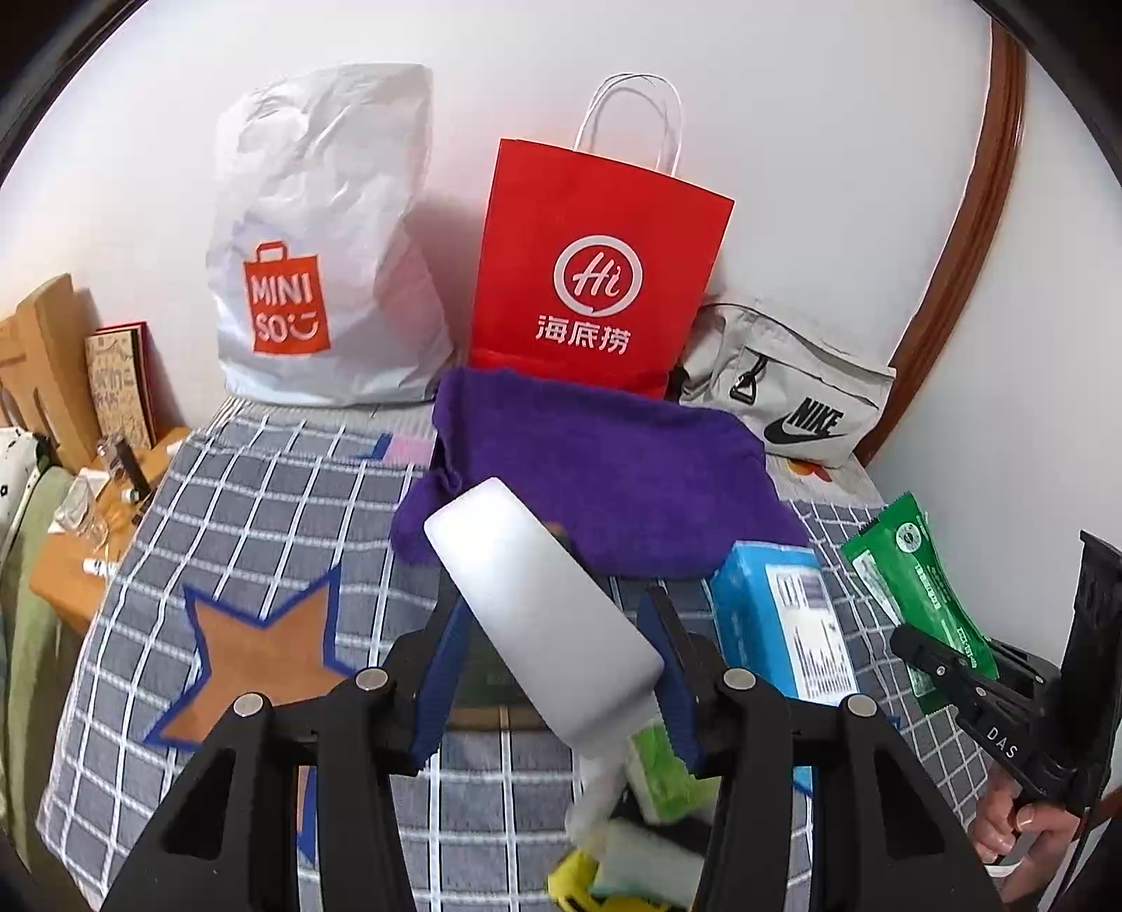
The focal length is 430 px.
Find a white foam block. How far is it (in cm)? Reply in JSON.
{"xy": [582, 663], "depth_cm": 9.3}
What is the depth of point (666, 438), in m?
0.473
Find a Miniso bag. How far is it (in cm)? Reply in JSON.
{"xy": [329, 305], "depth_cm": 28.8}
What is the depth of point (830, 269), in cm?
47.4
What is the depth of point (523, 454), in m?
0.403
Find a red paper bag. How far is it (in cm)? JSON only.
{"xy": [597, 257], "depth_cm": 36.2}
